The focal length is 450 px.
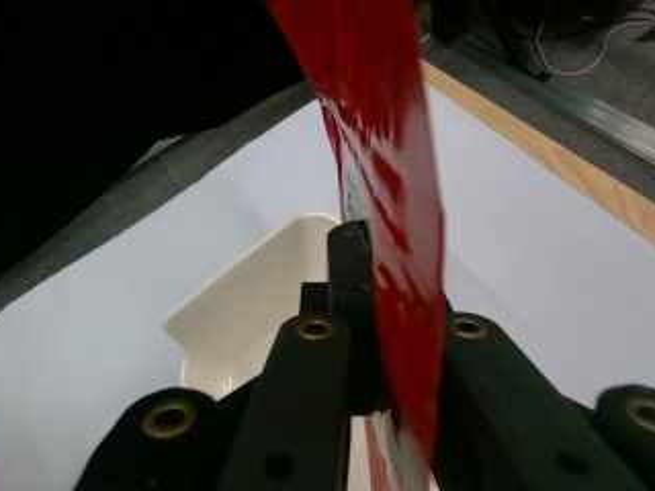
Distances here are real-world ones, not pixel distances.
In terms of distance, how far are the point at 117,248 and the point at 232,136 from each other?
42.04 inches

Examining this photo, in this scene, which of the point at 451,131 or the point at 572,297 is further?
the point at 451,131

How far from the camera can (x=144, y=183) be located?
1.421 meters

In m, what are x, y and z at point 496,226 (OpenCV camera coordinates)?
(0.132, -0.015, 0.344)

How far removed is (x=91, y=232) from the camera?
1372mm

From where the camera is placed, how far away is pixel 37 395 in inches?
14.52

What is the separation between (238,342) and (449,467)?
262 millimetres

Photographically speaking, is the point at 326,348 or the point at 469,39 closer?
the point at 326,348

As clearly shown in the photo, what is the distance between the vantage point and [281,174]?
421mm

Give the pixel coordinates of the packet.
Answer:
[387,154]

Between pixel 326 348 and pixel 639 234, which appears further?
pixel 639 234

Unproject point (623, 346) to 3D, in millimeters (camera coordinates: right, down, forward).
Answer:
(191, 66, 281)

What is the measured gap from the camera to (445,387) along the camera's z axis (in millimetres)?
68

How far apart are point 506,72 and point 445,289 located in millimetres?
1214

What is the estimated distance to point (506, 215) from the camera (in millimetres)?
346

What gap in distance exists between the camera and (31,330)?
401mm

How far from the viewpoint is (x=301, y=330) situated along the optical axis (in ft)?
0.248

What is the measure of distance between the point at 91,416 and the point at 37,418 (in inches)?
1.93
